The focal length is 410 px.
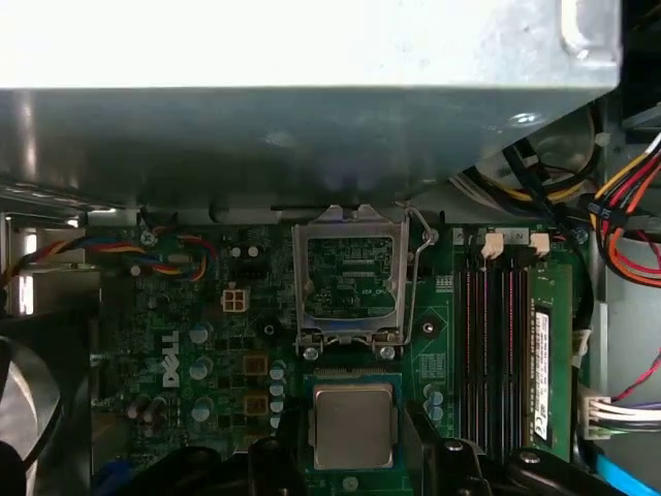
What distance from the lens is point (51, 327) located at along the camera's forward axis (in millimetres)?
125

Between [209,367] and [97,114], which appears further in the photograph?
[209,367]

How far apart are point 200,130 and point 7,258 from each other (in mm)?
127

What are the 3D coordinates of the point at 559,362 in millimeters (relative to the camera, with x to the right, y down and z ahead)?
(93, 45, 165)

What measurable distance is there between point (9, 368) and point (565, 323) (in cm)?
19.1

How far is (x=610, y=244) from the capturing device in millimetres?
165

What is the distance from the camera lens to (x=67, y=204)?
16.9cm

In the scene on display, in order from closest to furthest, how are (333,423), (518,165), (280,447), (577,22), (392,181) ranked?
(577,22)
(280,447)
(392,181)
(333,423)
(518,165)

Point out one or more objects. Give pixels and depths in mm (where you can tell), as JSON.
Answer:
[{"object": "pale grey metal box", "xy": [309, 124], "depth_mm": 68}, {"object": "wire lever", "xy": [413, 293]}]

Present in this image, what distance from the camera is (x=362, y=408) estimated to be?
151mm

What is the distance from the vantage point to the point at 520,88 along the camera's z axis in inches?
2.08

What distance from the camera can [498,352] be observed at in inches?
7.49

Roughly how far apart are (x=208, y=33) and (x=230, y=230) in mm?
144

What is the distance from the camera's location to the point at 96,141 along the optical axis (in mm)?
78

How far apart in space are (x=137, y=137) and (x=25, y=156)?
3.5 centimetres

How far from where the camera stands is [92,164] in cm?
9.9

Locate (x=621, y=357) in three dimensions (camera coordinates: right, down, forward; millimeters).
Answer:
(148, 53, 206)

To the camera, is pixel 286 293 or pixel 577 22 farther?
pixel 286 293
